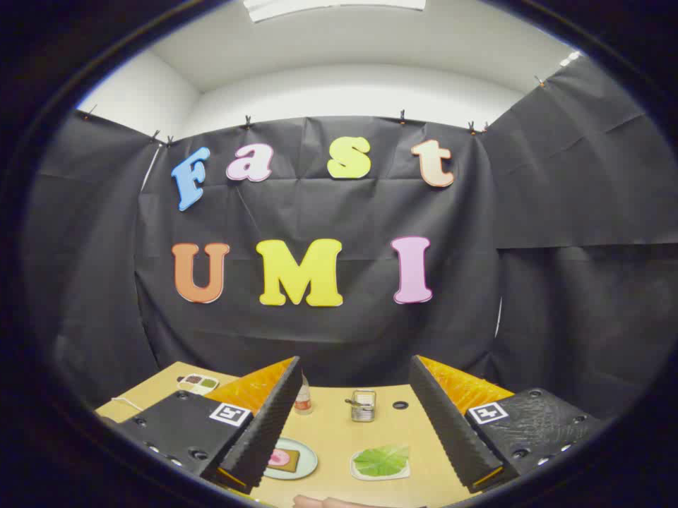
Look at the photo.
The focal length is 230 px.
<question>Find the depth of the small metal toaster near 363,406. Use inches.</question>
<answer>Estimated at 20.7 inches.</answer>
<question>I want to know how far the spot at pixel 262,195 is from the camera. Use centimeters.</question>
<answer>I'd say 94.1 centimeters.</answer>
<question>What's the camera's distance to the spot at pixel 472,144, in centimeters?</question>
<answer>That's 89.1 centimeters.</answer>
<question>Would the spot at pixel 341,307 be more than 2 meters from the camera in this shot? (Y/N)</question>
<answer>N.</answer>
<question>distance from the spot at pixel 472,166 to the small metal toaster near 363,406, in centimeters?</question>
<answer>Best guess: 123.2 centimeters.</answer>
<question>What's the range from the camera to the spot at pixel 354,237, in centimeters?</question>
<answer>Approximately 93.0 centimeters.</answer>
